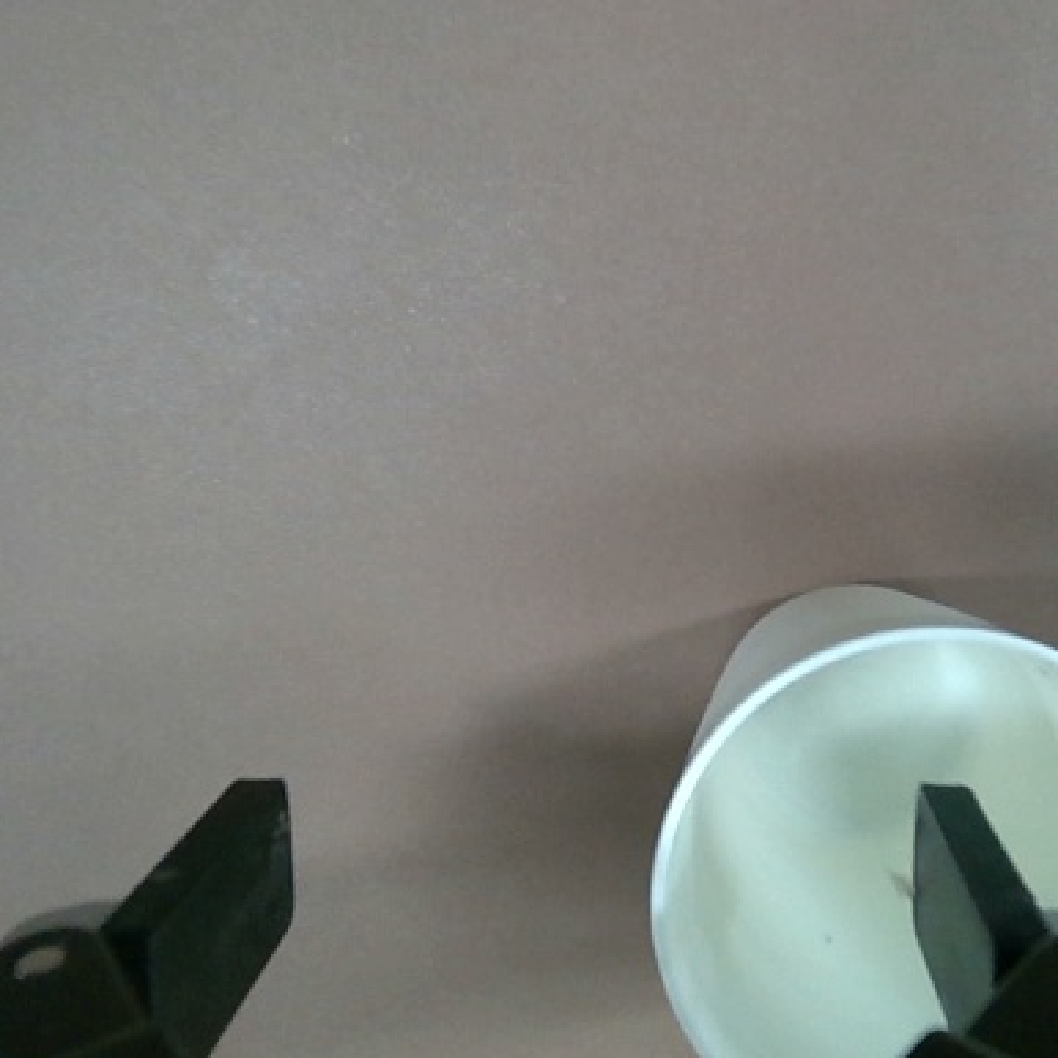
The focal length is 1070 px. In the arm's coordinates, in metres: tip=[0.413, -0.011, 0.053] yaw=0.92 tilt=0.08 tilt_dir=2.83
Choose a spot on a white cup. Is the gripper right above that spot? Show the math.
White cup: pixel (864, 692)
Spot straight below the gripper: (628, 733)
Offset right in the picture ≈ 0.049 m
Offset up in the picture ≈ 0.008 m
Picture right, in the arm's axes = (cos(yaw), sin(yaw)) = (cos(0.92), sin(0.92)) = (0.606, 0.796)
Picture up, in the arm's axes = (-sin(yaw), cos(yaw)) = (-0.796, 0.606)
Move = offset right × picture right + offset up × picture up = 0.049 × (0.606, 0.796) + 0.008 × (-0.796, 0.606) = (0.023, 0.044) m
Goal = tip + move = (0.413, -0.011) + (0.023, 0.044) = (0.436, 0.033) m
Length of the move = √(0.023² + 0.044²) = 0.050 m
Lined up (within 0.02 m)? 0.050 ≥ 0.02, so no
